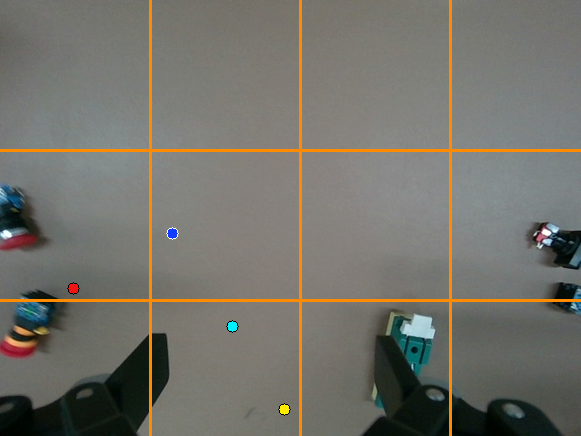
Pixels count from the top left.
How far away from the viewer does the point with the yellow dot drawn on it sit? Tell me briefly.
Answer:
Looks like 18.6 inches.
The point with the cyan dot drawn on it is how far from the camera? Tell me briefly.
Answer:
That's 18.3 inches.
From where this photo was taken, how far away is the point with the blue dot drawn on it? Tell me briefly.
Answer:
The camera is 18.0 inches from the point with the blue dot drawn on it.
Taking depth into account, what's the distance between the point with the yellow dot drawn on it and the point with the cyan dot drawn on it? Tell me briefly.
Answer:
About 5.3 inches.
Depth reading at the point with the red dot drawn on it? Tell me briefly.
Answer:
Around 17.9 inches.
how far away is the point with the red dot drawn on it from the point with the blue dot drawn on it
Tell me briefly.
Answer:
It's about 5.8 inches.
